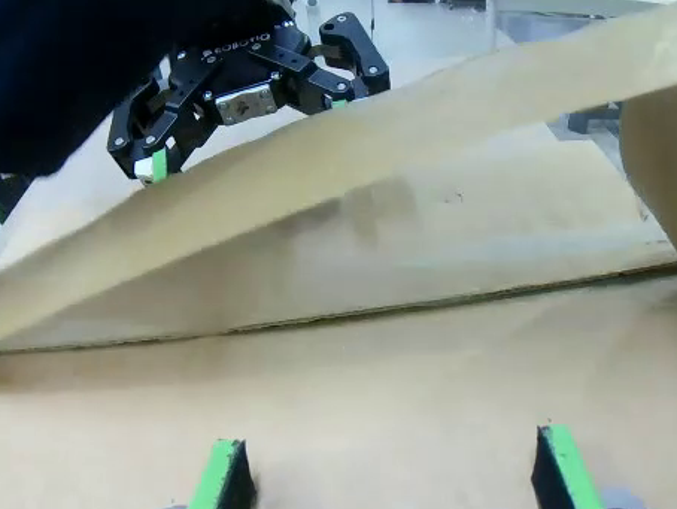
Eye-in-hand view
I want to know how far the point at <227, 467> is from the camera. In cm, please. 12.0 centimeters
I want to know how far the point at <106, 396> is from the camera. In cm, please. 18.3 centimeters
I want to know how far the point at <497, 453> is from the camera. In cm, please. 14.8 centimeters
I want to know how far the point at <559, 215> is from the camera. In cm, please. 24.8 centimeters
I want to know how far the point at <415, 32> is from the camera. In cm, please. 329.5 centimeters
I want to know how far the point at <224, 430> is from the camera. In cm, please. 16.7 centimeters
